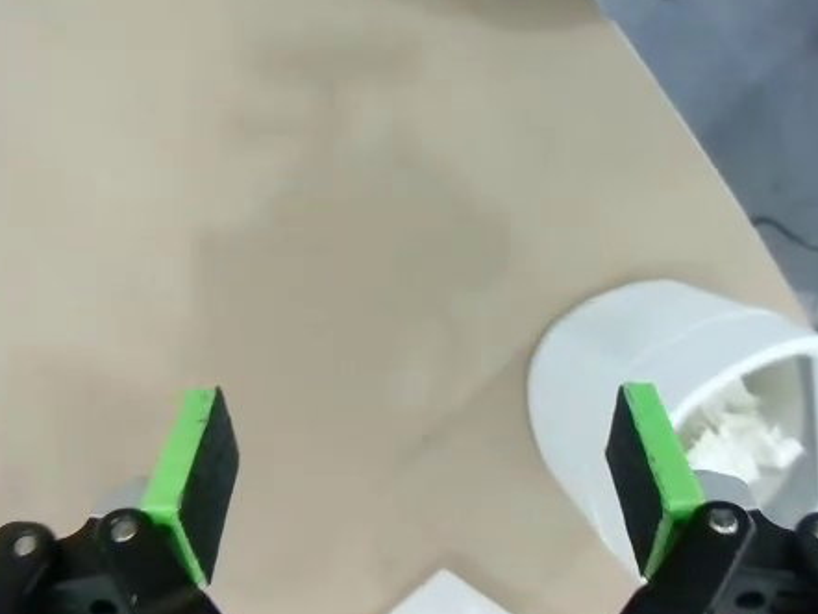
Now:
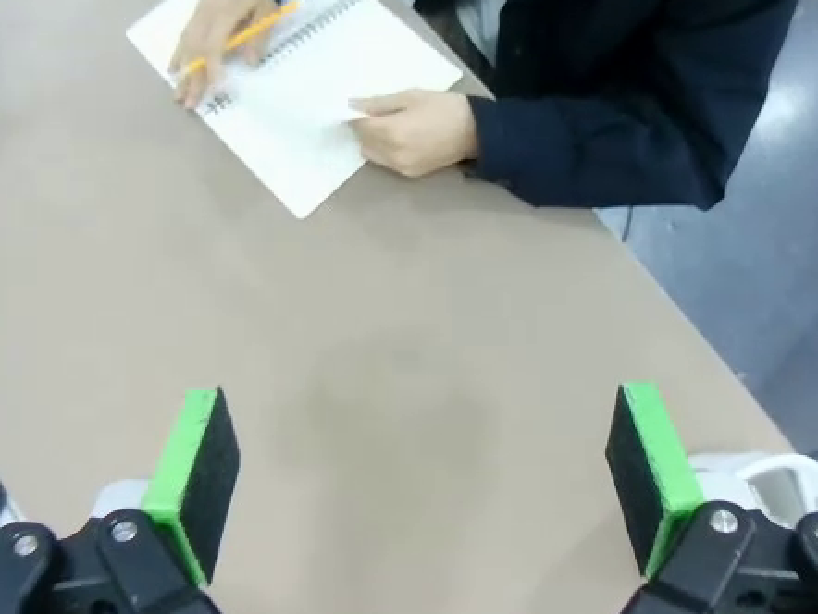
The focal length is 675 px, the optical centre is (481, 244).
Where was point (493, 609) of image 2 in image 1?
[316, 514]
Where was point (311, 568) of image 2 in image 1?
[53, 460]
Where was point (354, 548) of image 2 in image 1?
[104, 431]
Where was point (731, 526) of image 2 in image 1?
on the gripper
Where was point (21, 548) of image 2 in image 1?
on the gripper
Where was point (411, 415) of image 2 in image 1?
[166, 219]
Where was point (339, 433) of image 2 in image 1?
[61, 255]
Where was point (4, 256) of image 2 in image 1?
out of view
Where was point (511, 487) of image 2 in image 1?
[334, 333]
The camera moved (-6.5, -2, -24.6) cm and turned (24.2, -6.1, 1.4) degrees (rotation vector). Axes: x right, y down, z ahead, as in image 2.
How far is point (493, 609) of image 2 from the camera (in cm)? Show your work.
Match in image 1: (316, 514)
Lens distortion: too large to triangulate
Depth by eye ≈ 51.6 cm
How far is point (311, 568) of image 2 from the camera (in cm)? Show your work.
Match in image 1: (53, 460)
Lens distortion: too large to triangulate
Depth by eye ≈ 50.3 cm
